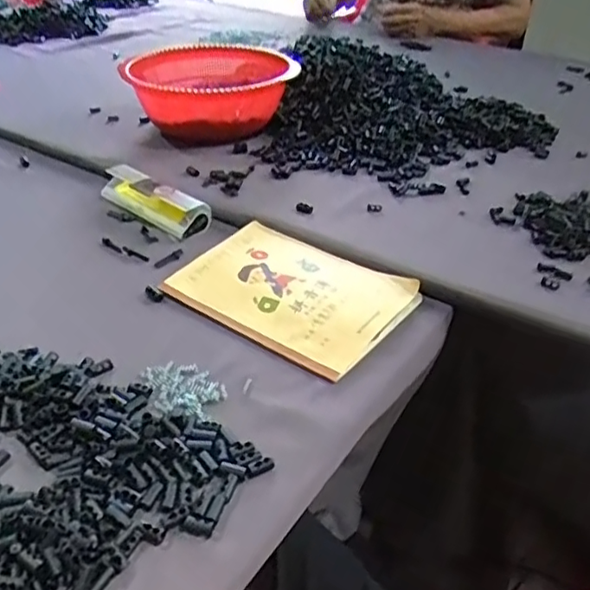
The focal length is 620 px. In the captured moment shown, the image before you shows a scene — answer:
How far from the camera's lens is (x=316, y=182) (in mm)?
755

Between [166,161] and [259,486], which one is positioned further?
[166,161]

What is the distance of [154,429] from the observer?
0.44m

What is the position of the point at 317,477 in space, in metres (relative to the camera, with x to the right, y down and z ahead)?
(0.016, 0.124, 0.420)

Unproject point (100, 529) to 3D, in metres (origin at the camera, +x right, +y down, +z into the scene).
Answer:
(-0.119, 0.144, 0.377)

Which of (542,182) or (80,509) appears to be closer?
(80,509)

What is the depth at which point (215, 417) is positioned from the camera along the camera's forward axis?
46.4 cm

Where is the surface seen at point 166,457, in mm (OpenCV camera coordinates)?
(-88, 112, 424)

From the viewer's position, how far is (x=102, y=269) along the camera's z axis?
2.138 feet

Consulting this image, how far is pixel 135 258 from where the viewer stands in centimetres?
65.3

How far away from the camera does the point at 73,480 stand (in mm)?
410

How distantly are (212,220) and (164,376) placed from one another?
0.27 metres

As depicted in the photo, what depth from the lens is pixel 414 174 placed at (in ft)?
2.57

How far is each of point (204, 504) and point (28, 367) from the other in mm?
200

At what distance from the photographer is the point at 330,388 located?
48.7 centimetres

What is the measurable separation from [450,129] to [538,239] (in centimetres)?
29.3

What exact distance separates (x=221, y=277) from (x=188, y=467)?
0.22m

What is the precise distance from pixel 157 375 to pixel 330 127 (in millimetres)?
497

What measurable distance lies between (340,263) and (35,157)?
1.663 ft

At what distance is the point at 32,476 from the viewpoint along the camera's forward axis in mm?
419

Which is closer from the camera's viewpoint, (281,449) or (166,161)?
(281,449)

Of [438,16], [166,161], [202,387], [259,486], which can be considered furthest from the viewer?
[438,16]

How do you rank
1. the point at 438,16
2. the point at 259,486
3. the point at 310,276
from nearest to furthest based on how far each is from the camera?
the point at 259,486 → the point at 310,276 → the point at 438,16
